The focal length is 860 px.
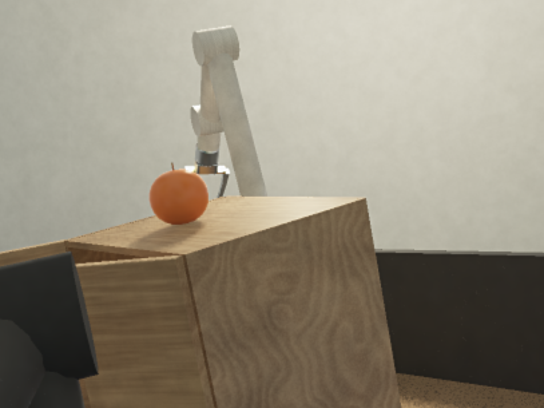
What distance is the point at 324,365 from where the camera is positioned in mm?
1003

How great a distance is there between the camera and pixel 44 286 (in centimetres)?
65.4

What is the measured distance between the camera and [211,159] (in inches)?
75.26

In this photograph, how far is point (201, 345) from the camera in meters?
0.912

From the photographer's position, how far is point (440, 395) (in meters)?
1.496

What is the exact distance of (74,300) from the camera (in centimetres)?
65.0

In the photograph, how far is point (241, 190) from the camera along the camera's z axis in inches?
64.17

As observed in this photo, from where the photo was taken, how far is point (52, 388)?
655mm

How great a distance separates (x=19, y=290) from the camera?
0.651 metres
